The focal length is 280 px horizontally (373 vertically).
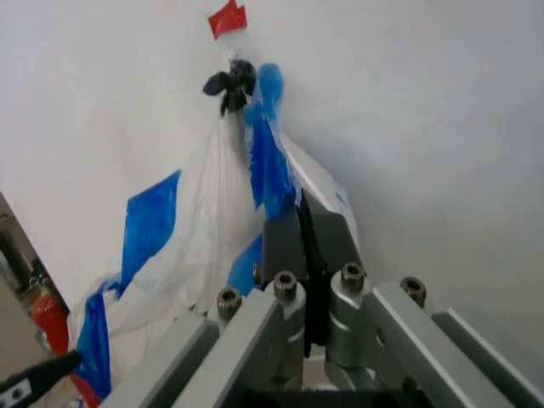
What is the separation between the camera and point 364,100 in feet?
1.244

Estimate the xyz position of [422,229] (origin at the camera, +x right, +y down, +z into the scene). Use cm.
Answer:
(23.1, 2.6, 40.9)

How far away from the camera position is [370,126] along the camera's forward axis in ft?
1.269

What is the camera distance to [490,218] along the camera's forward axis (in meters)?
0.374

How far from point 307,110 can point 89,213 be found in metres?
0.557

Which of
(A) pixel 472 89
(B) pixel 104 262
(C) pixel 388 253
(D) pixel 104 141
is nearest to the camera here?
(A) pixel 472 89

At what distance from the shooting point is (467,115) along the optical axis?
1.132ft

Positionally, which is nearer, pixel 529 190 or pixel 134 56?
pixel 529 190

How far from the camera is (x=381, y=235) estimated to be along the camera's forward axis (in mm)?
432

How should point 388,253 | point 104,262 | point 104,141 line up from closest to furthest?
point 388,253
point 104,141
point 104,262

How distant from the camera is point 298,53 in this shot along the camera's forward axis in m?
0.387

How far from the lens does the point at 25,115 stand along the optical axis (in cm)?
61.2

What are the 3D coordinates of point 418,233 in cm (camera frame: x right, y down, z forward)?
(22.7, 3.0, 41.3)

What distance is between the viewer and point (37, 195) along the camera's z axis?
69.7 cm

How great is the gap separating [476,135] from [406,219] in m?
0.120

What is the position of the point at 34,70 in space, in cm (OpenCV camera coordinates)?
(-48.4, -21.2, 56.1)

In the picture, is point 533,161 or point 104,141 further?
point 104,141

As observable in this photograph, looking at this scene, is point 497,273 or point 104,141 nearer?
point 497,273

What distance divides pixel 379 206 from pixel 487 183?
0.138 m

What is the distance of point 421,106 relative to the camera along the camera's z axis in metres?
0.359

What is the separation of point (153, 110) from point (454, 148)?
48.2cm

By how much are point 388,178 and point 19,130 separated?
80.4cm

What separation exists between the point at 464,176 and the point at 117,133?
1.960ft
